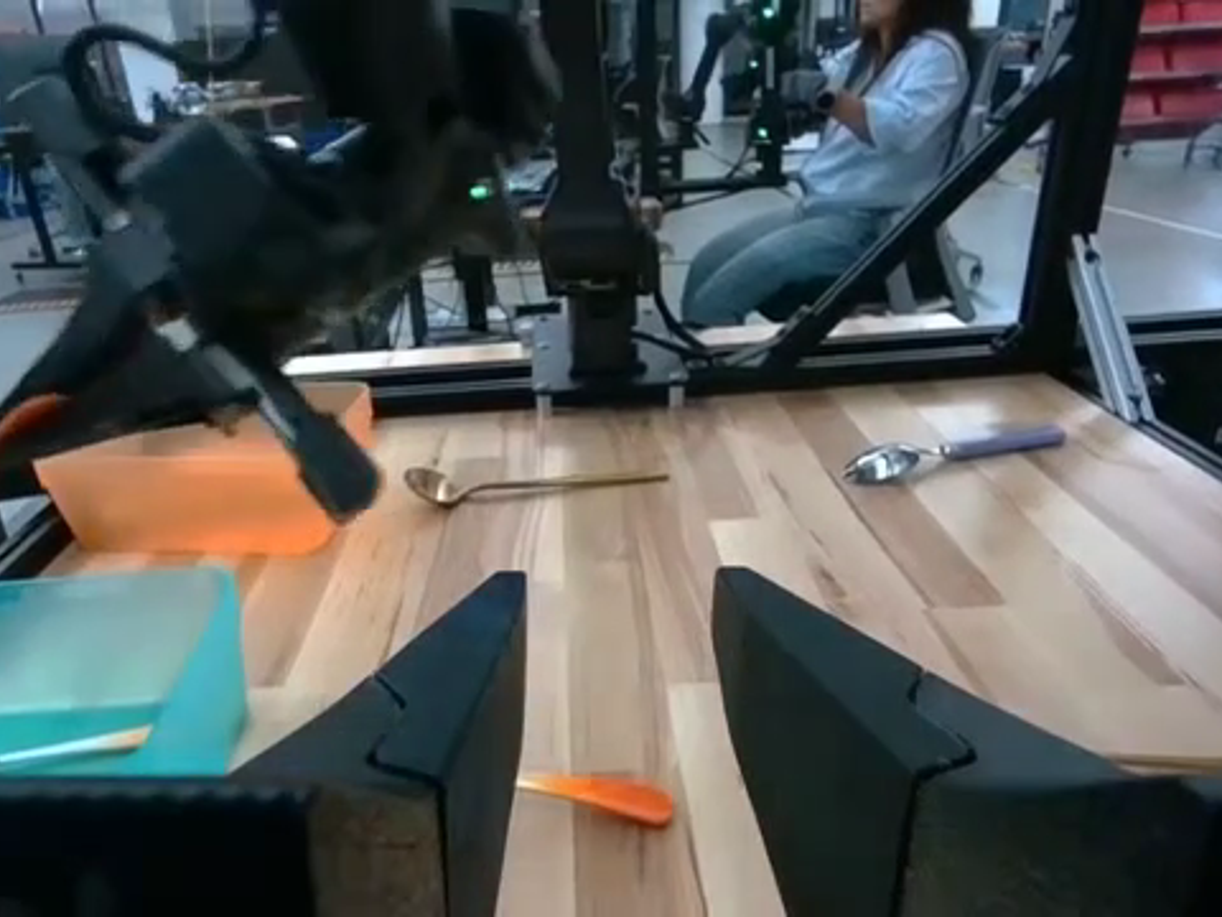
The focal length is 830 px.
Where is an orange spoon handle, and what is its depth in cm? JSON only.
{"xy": [627, 798], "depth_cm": 30.8}
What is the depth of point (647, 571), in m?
0.45
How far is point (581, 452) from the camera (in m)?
0.60
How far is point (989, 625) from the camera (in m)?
0.39
